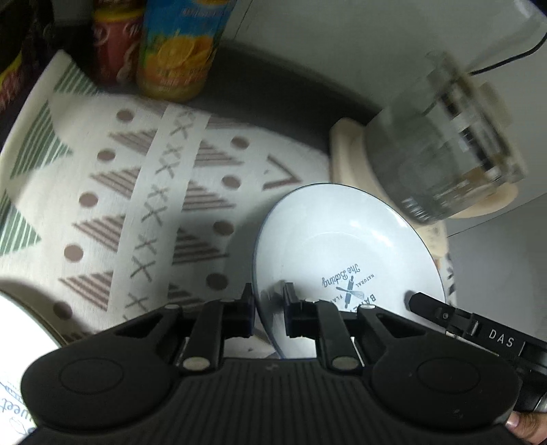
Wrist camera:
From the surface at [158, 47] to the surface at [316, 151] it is 20.6cm.
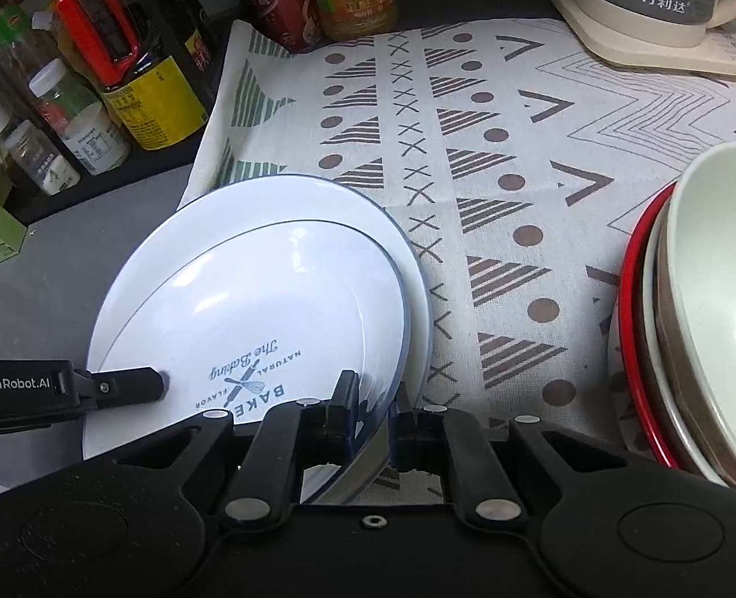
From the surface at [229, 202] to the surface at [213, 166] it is 10.9cm.
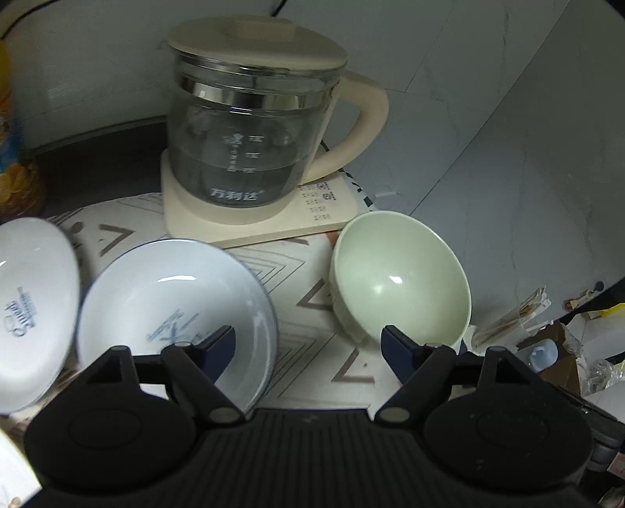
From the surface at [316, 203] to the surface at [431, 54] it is 37.5cm.
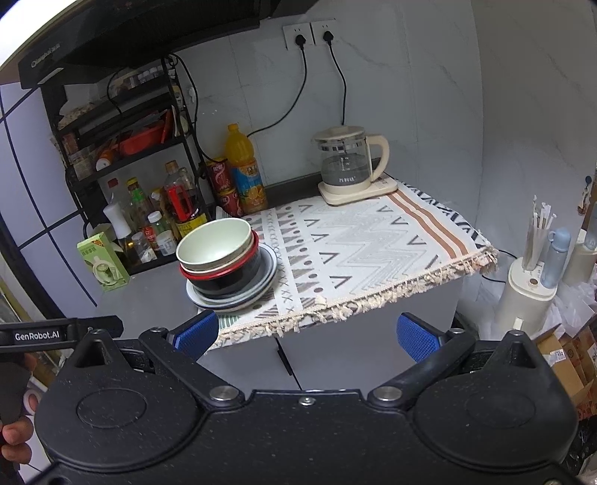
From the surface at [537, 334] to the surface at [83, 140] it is 164.9cm.
